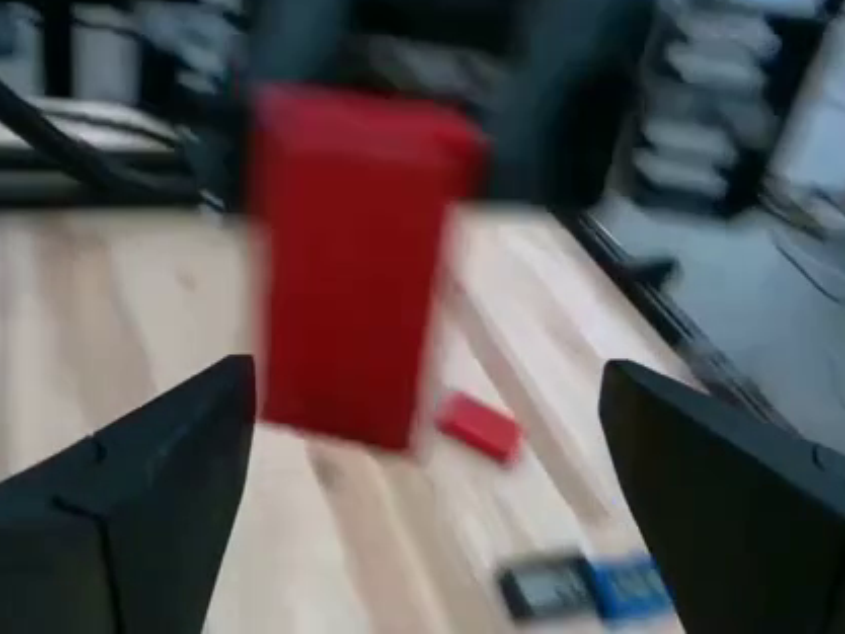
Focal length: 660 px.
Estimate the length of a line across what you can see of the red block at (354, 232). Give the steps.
Physical span ≈ 6.3 cm
Opposite edges: (328, 434), (373, 97)
Apparent span = sqrt((373 - 328)^2 + (434 - 97)^2) = 340 px
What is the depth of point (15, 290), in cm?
48.7
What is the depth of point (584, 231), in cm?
76.2
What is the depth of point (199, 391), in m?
0.090
